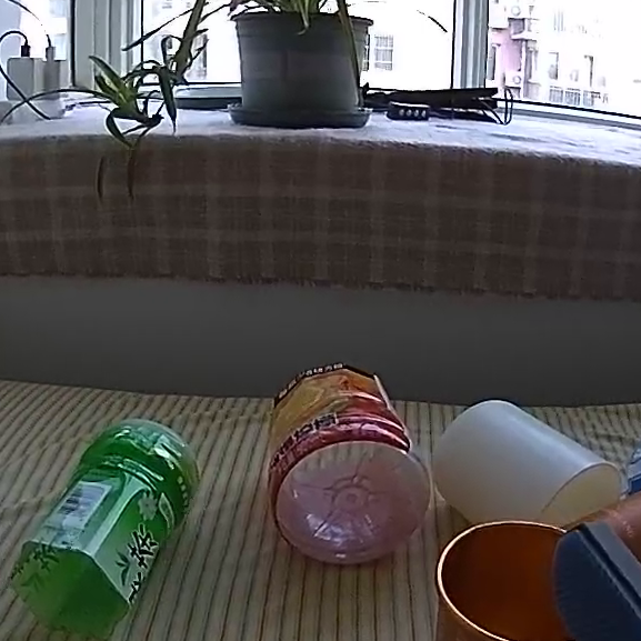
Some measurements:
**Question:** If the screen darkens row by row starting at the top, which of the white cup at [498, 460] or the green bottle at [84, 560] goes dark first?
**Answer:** the white cup

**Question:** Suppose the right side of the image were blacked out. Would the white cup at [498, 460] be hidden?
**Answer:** yes

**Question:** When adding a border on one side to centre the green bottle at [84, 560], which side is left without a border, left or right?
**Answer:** right

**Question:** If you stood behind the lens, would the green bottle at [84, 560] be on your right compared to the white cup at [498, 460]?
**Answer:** no

